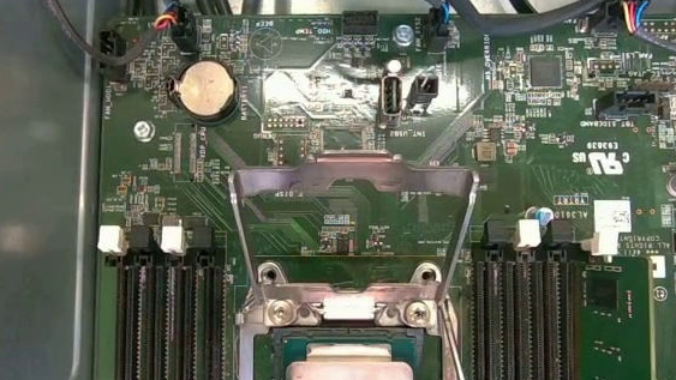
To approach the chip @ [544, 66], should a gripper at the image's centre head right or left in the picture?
right
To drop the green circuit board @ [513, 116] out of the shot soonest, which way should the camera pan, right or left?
left
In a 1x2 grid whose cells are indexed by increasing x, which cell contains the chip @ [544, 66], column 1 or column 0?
column 1
